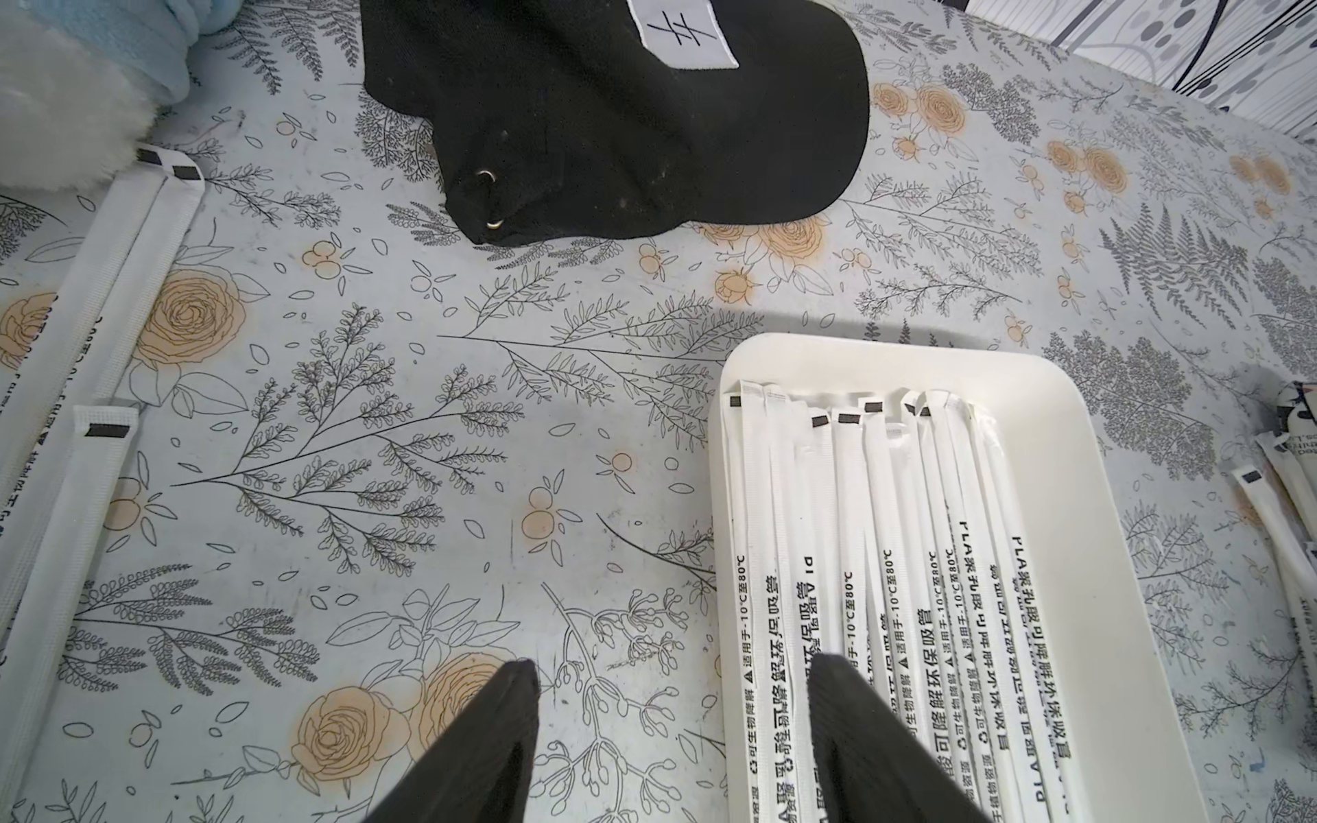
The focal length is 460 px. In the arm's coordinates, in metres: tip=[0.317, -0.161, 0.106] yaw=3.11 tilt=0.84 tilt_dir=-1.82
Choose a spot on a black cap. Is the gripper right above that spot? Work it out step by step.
Black cap: pixel (592, 141)
Spot straight below the gripper: (608, 634)
Error right in the image ≈ -0.020 m
Error up in the image ≈ 0.191 m
Image right, in the arm's axes = (cos(yaw), sin(yaw)) = (cos(3.11), sin(3.11)) = (-1.000, 0.032)
Image up, in the arm's axes = (-sin(yaw), cos(yaw)) = (-0.032, -1.000)
Move = error right × image right + error up × image up = -0.020 × (-1.000, 0.032) + 0.191 × (-0.032, -1.000) = (0.014, -0.192) m
Target = tip + move = (0.317, -0.161) + (0.014, -0.192) = (0.331, -0.353) m
Length of the move = √(0.014² + (-0.192)²) = 0.193 m
Lined up (within 0.02 m)? 0.193 ≥ 0.02, so no
